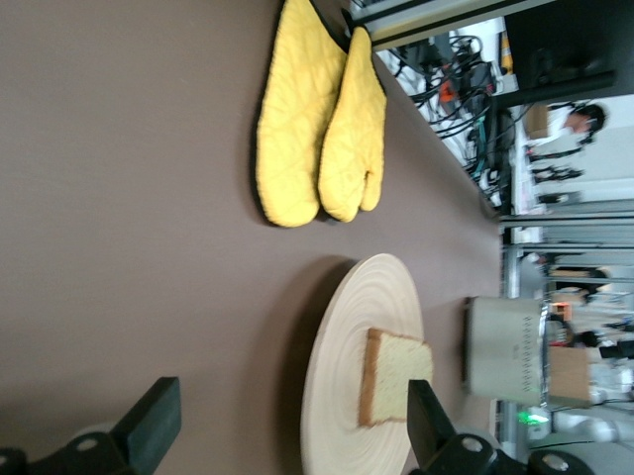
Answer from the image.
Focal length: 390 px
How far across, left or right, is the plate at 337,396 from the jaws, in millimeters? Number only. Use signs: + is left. -28
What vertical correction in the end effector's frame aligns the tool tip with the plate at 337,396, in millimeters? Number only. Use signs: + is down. 123
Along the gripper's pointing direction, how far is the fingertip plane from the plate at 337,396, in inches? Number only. 9.1
